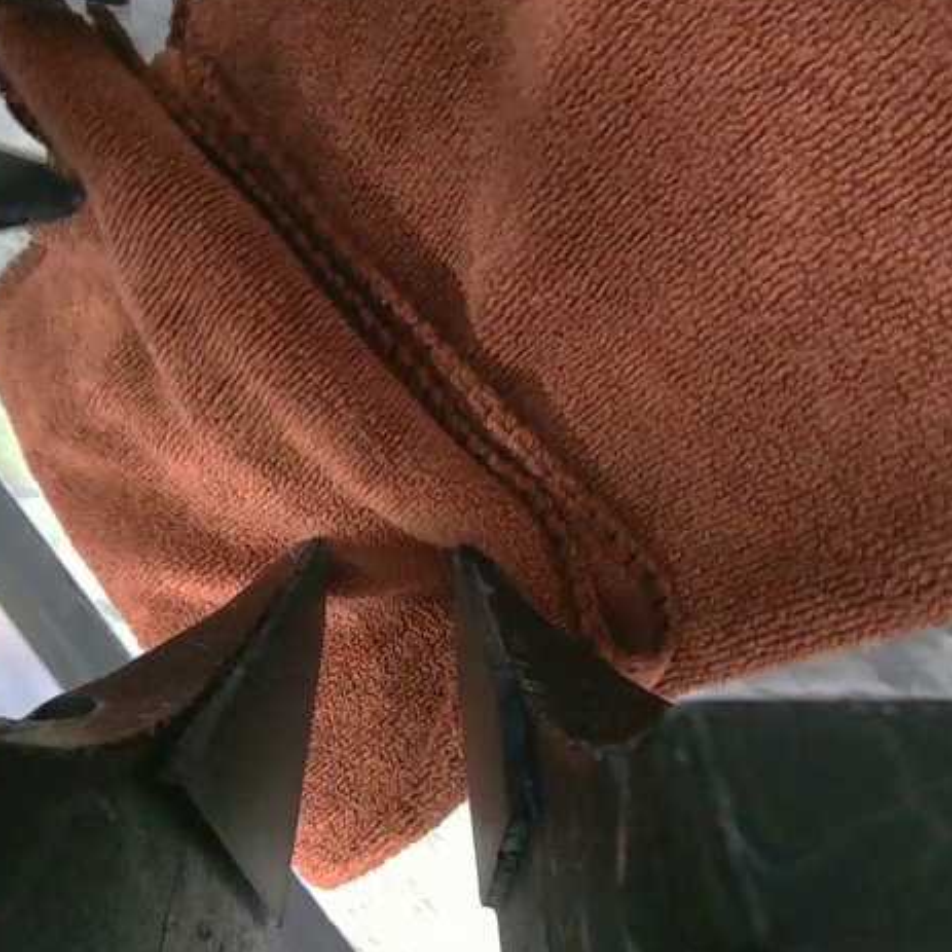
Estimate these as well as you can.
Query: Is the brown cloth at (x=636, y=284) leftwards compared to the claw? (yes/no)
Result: No
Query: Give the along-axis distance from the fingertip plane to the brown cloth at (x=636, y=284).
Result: 0.7 centimeters forward.
